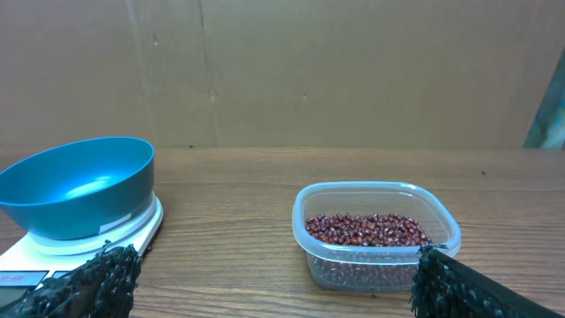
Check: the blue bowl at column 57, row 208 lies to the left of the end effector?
Yes.
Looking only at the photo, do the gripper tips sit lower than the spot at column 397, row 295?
No.
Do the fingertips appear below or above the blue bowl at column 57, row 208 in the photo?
Below.
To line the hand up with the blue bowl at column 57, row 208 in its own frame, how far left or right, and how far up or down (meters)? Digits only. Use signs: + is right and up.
(-0.218, -0.089)
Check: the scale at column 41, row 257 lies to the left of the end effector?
Yes.
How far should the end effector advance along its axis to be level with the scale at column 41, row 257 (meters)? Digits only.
0.167
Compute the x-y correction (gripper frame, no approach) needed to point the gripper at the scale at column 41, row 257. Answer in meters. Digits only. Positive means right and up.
(-0.265, -0.160)
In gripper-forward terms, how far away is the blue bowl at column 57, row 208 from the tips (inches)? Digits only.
6.2
